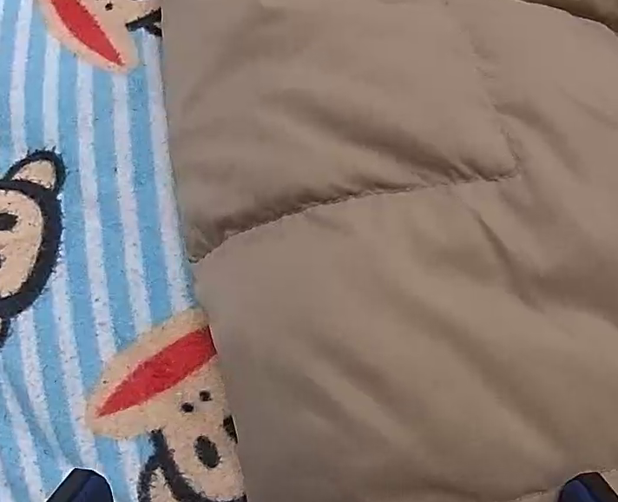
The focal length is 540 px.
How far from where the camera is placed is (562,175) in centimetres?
11.5

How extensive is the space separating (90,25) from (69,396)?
166 mm

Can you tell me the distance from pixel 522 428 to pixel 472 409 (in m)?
0.013

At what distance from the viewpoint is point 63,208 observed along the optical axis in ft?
0.655

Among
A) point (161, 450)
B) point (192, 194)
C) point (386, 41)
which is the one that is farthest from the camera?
point (161, 450)

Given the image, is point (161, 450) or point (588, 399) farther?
point (161, 450)

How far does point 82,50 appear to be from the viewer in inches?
8.61

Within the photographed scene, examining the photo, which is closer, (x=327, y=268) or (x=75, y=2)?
(x=327, y=268)

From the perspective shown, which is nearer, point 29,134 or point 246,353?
point 246,353

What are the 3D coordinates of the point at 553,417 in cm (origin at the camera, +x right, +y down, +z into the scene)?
(5.4, 3.5, 10.5)

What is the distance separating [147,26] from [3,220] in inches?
4.25

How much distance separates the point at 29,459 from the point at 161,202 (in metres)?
0.113

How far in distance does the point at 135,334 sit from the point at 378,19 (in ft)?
0.451

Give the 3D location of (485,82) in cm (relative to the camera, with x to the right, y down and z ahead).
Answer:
(4.2, -4.2, 12.3)

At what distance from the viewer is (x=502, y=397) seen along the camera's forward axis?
10.6 centimetres

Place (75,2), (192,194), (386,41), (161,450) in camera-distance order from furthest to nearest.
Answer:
(75,2) → (161,450) → (192,194) → (386,41)

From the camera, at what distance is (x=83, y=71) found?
8.51 inches

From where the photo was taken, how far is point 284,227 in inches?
5.10

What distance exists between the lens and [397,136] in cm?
12.0

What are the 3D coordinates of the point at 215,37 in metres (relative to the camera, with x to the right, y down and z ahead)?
(-0.028, -0.065, 0.152)

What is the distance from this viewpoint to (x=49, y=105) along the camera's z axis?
209mm

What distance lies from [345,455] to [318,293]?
0.120 ft

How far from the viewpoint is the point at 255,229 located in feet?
0.446
